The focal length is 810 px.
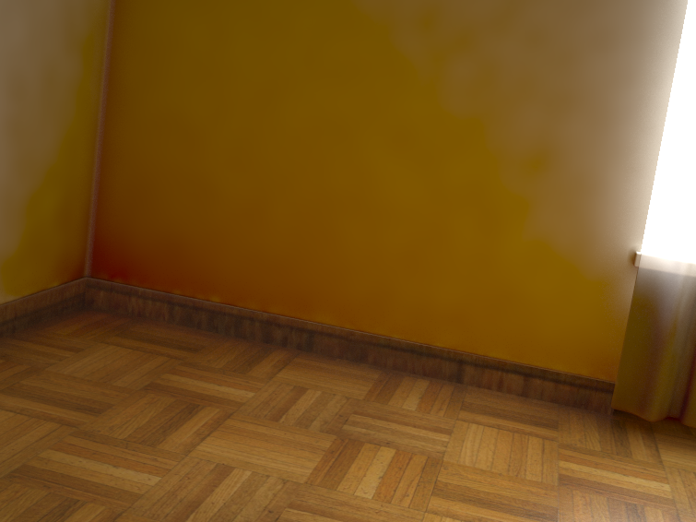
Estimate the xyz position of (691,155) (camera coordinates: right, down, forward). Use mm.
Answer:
(901, -276, 2093)

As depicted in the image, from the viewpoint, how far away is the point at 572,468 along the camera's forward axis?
195 centimetres

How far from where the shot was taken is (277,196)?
8.16 ft

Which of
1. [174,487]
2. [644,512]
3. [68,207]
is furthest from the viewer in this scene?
[68,207]

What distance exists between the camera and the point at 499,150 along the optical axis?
2.30 meters

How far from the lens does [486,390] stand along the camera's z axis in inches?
94.7

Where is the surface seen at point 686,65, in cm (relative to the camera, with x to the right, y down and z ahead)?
(88, -51, 206)

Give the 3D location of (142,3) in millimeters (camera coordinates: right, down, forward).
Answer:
(-633, -794, 2490)

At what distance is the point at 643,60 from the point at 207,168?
1316 millimetres

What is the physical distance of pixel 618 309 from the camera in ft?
7.51

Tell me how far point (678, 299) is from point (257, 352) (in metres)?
1.21

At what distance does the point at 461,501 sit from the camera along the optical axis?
1.72 metres

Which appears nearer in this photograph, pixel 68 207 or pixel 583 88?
pixel 583 88

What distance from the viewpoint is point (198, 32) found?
8.08 feet

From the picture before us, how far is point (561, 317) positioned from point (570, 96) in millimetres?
629

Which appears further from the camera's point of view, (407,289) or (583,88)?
(407,289)

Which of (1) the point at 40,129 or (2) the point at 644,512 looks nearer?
(2) the point at 644,512

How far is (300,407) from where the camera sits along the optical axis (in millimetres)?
2105

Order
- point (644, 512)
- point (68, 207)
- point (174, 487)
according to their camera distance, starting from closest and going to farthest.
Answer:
point (174, 487) → point (644, 512) → point (68, 207)

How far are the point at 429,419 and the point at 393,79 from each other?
96 centimetres

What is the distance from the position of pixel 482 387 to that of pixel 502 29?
40.9 inches

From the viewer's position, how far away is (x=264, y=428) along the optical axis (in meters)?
1.95

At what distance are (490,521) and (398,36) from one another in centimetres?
135
